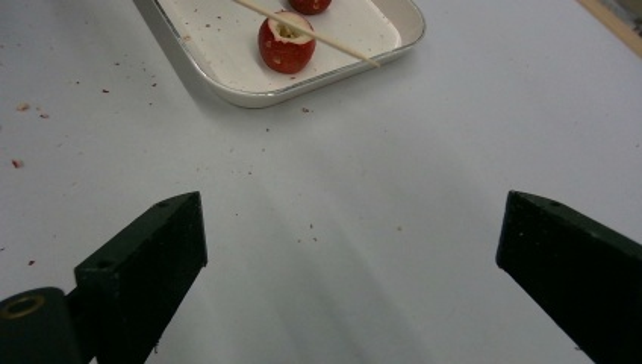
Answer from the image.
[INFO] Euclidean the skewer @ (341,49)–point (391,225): 111 mm.
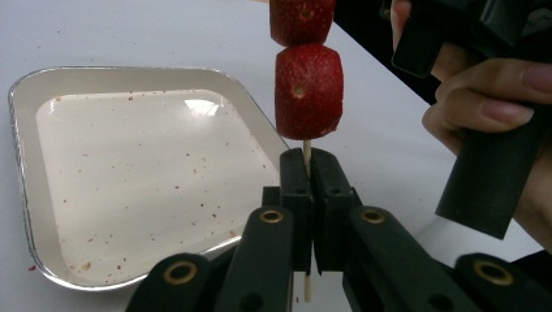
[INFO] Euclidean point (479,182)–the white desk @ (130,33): 297 mm.
